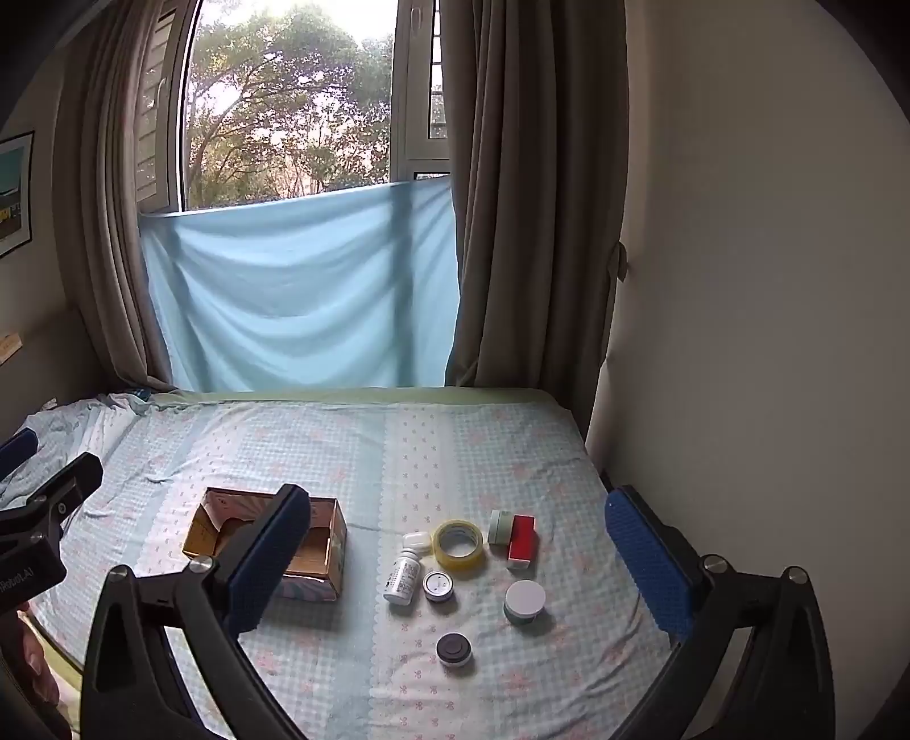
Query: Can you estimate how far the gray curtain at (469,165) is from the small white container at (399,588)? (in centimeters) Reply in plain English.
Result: Roughly 98 cm in a straight line.
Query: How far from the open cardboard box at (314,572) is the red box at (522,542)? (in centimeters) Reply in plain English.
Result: It comes to 38 cm.
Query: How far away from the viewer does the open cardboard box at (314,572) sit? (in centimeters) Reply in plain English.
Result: Depth: 48 cm.
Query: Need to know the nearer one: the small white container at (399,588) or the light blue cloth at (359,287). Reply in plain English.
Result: The nearer one is the small white container.
